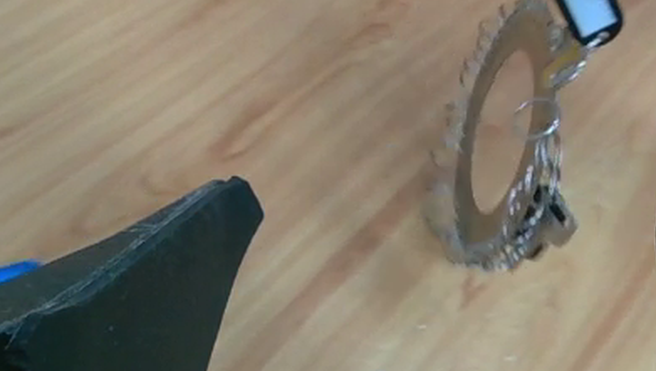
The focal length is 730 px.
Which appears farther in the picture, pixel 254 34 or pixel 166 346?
pixel 254 34

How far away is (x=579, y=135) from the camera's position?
481mm

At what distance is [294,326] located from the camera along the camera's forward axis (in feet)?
1.30

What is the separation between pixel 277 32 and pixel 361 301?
0.18 meters

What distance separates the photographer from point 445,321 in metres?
0.41

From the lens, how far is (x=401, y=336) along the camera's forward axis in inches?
15.86

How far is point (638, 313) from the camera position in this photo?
433mm

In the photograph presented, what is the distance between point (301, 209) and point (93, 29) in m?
0.16

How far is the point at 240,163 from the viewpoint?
1.404ft

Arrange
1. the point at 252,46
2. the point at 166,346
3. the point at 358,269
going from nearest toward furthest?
1. the point at 166,346
2. the point at 358,269
3. the point at 252,46

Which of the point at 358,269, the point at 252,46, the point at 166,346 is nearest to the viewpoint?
the point at 166,346

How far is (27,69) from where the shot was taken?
42.9cm

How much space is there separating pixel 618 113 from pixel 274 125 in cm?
24.5

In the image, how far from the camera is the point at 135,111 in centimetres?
42.9

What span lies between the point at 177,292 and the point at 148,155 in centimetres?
30.8

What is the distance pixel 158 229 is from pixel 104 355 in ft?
0.07

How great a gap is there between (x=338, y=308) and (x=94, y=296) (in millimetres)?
313

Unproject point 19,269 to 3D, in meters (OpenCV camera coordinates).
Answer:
(-0.145, 0.039, 0.380)

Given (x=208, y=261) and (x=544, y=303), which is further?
(x=544, y=303)

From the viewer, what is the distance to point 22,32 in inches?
17.21

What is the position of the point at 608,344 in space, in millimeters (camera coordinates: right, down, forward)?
(167, 96, 421)

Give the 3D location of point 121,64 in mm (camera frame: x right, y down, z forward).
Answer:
(-117, -71, 440)

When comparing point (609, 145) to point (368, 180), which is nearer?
point (368, 180)
